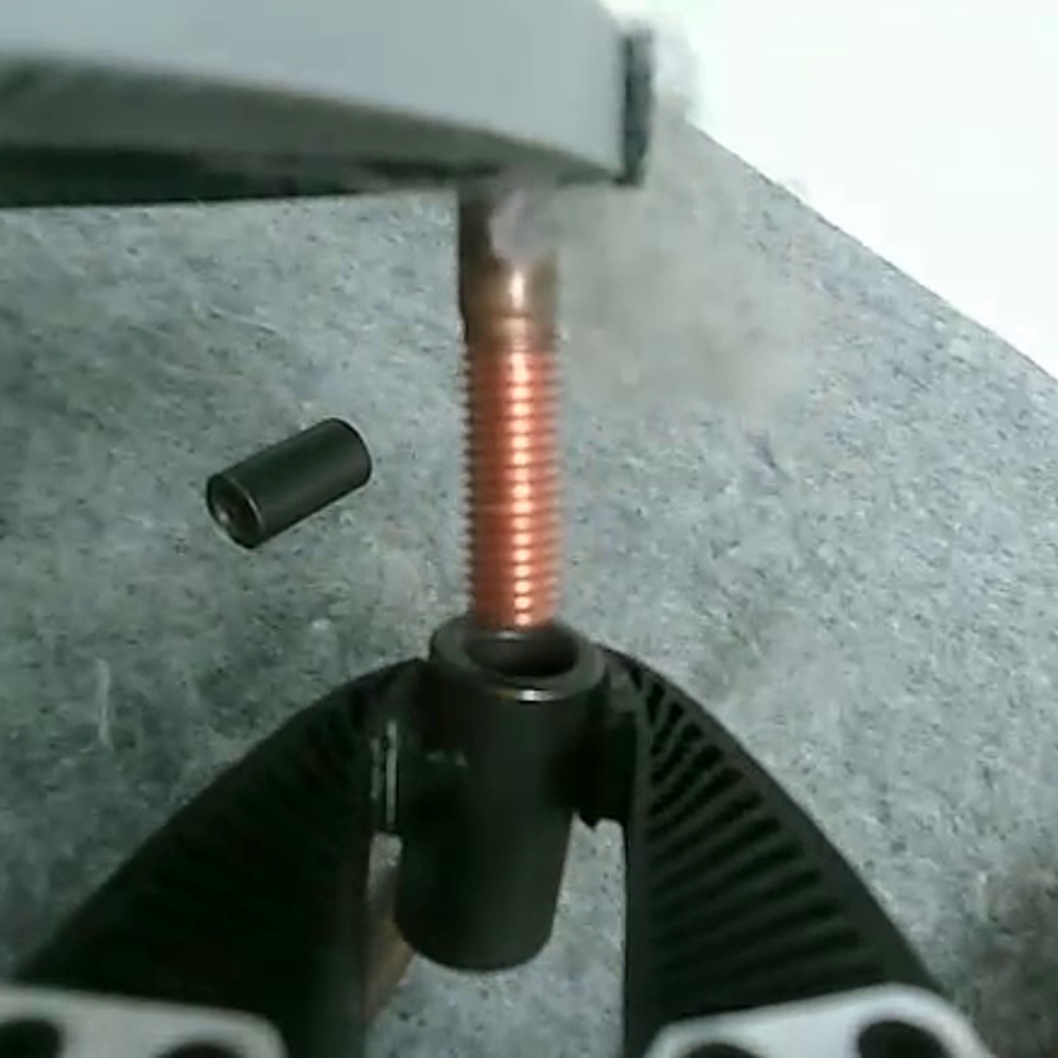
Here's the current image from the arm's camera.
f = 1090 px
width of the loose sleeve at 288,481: 2 cm
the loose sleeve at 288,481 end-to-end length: 4 cm
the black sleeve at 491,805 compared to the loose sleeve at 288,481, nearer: the black sleeve
